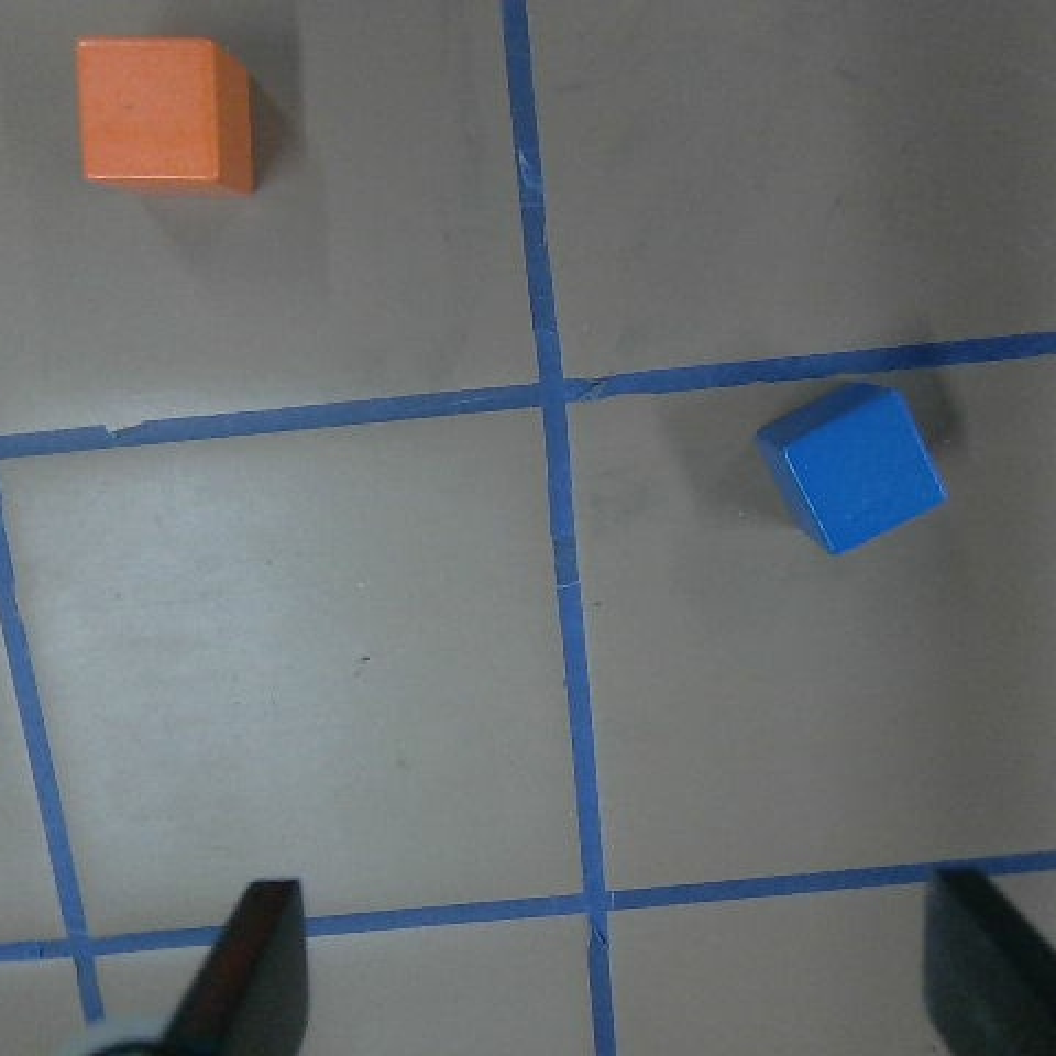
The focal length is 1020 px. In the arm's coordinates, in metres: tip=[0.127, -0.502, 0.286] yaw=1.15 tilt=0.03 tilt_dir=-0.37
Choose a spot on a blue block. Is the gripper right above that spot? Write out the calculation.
Blue block: at (848, 456)
Going straight down, the gripper lands at: (560, 568)
Gap right in the image ~ 0.108 m
Gap up in the image ~ 0.050 m
Image right, in the arm's axes = (cos(yaw), sin(yaw)) = (cos(1.15), sin(1.15)) = (0.408, 0.913)
Image up, in the arm's axes = (-sin(yaw), cos(yaw)) = (-0.913, 0.408)
Move = gap right * image right + gap up * image up = 0.108 * (0.408, 0.913) + 0.050 * (-0.913, 0.408) = (-0.002, 0.119) m
Goal = tip + move = (0.127, -0.502) + (-0.002, 0.119) = (0.125, -0.383) m
Distance to move = sqrt((-0.002)**2 + 0.119**2) = 0.119 m
Lined up (within 0.02 m)? 0.119 >= 0.02, so no
